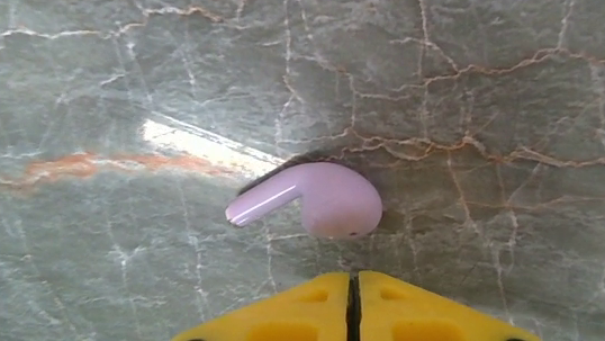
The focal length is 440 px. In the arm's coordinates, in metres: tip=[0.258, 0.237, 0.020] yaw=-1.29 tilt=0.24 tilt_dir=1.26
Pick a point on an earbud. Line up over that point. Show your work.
Earbud: at (341, 202)
Where the gripper would land: (360, 276)
Error right in the picture ≈ -0.004 m
Error up in the picture ≈ 0.020 m
Picture right, in the arm's axes = (cos(yaw), sin(yaw)) = (cos(-1.29), sin(-1.29)) = (0.277, -0.961)
Picture up, in the arm's axes = (-sin(yaw), cos(yaw)) = (0.961, 0.277)
Move = error right · picture right + error up · picture up = -0.004 · (0.277, -0.961) + 0.020 · (0.961, 0.277) = (0.018, 0.009) m
Target = tip + move = (0.258, 0.237) + (0.018, 0.009) = (0.276, 0.246) m
Length of the move = √(0.018² + 0.009²) = 0.02012 m
Already lined up (within 0.02 m)? 0.02012 ≥ 0.02, so no
